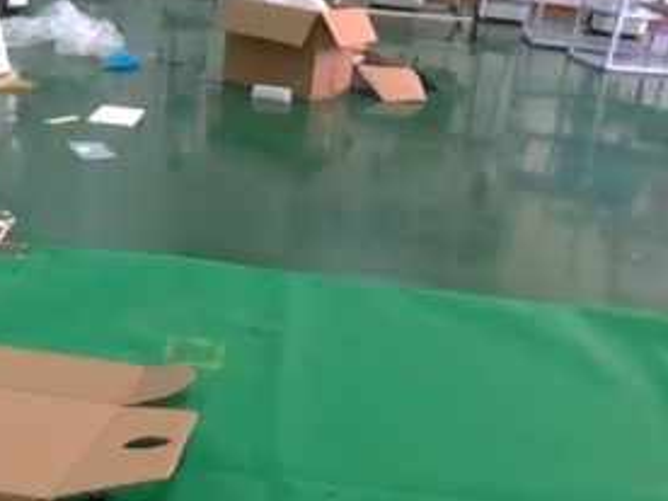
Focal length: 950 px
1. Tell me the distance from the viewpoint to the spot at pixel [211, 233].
288.0 centimetres.
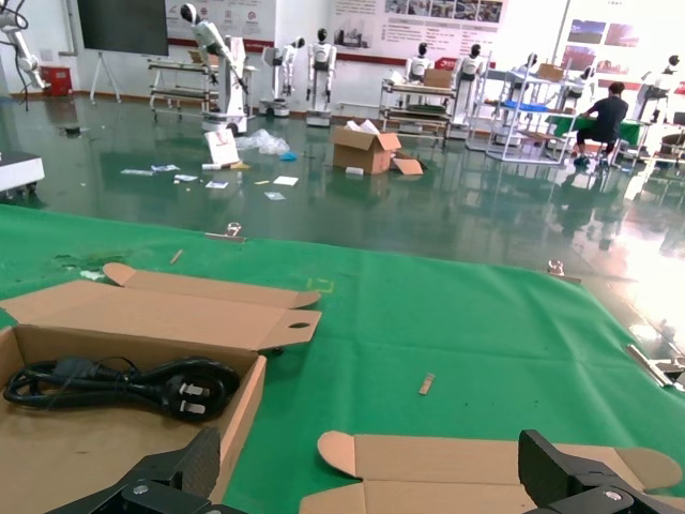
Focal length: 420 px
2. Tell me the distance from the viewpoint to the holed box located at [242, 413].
31.7 centimetres.
